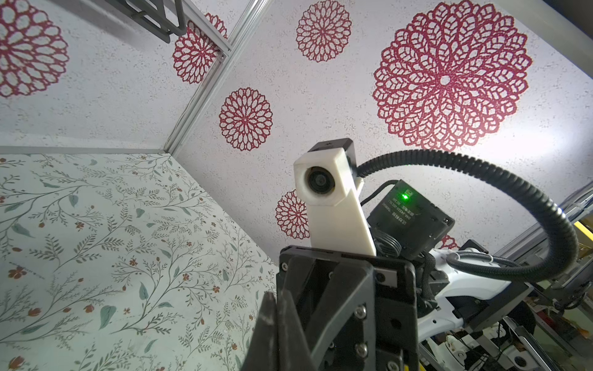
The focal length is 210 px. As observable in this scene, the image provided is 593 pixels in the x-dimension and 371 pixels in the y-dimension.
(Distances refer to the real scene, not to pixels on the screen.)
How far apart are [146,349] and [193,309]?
0.10 meters

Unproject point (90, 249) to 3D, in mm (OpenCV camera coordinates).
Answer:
(-336, 110, 369)

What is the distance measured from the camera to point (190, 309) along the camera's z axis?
1.355 feet

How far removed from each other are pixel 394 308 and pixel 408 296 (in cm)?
1.2

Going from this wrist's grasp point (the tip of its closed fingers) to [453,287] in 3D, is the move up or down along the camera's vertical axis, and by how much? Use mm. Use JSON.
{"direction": "down", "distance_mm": 78}

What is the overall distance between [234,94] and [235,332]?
0.68m

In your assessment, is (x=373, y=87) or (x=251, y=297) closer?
(x=251, y=297)

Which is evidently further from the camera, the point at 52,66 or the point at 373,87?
the point at 373,87

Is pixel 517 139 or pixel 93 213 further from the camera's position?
pixel 517 139

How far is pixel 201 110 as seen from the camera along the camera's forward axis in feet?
2.54

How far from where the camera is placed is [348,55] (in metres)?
0.64

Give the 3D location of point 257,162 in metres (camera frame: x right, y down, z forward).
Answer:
(-0.081, -0.072, 0.764)

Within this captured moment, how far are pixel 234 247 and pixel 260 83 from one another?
520mm

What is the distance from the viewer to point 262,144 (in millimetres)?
750

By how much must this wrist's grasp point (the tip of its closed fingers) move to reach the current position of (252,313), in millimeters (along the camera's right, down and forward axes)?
(-64, 244, 410)

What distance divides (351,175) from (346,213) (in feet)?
0.08

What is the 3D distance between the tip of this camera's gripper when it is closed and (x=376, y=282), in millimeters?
85

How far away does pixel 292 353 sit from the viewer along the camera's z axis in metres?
0.06

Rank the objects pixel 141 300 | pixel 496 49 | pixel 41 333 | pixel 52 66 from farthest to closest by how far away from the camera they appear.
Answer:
pixel 496 49, pixel 52 66, pixel 141 300, pixel 41 333

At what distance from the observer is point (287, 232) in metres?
0.77

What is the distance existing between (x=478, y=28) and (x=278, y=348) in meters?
0.84

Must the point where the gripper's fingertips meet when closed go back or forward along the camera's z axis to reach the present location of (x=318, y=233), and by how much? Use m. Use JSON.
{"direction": "forward", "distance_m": 0.074}

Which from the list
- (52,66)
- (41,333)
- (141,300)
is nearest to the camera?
(41,333)

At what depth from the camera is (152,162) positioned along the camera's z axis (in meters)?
0.67

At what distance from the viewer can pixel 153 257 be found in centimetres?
43.8

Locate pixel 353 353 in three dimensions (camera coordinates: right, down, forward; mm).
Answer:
(44, 94, 122)

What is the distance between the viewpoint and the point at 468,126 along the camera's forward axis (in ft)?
1.93
